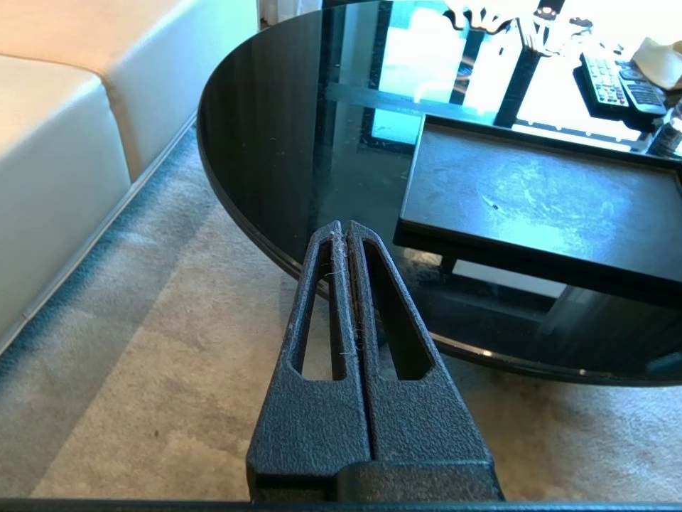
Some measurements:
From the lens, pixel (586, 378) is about 44 cm away.
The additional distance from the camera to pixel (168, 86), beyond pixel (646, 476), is 23 cm.
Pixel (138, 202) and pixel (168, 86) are 31 cm apart.
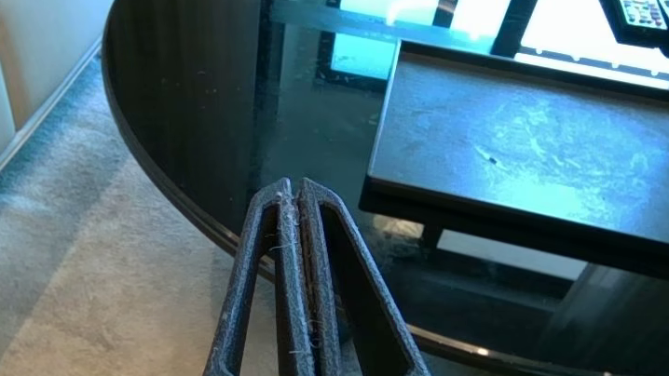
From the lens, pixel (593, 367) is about 45 cm away.
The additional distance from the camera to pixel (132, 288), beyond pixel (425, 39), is 19 cm.
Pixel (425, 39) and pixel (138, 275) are 58 cm apart.
